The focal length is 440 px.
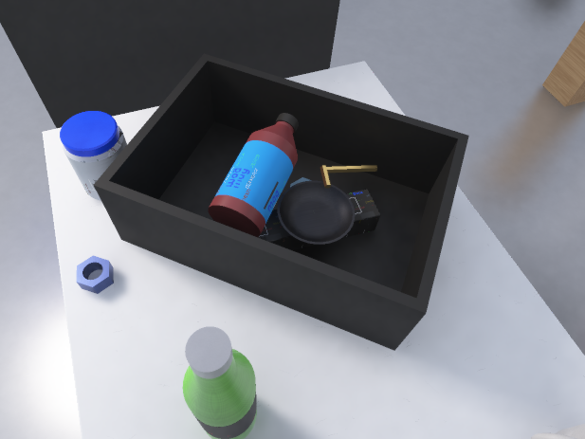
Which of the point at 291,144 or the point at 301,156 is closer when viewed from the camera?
the point at 291,144

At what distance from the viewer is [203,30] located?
815 millimetres

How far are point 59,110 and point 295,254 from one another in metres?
0.632

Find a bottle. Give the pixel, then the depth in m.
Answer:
[257,177], 0.515 m

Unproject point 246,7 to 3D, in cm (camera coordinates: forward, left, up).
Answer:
(81.0, 8.4, 39.1)

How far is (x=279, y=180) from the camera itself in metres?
0.533

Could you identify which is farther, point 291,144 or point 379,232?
point 379,232

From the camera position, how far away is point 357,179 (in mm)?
668

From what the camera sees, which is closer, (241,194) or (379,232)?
(241,194)

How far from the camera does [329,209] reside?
0.581 meters

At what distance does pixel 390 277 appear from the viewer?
580 millimetres

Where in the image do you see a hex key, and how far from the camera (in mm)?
[343,169], 593 mm

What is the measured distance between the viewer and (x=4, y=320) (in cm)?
119.6

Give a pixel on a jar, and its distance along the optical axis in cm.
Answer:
[91,145], 53.7 cm

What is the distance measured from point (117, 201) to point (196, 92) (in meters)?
0.211

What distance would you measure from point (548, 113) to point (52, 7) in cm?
179.0

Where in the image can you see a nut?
(89, 268)

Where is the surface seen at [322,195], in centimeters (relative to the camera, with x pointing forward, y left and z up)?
(58.8, -4.0, 3.2)

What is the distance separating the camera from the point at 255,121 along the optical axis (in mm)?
680

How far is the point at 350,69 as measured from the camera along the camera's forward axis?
81.4 cm

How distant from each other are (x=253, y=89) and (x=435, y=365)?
1.428ft
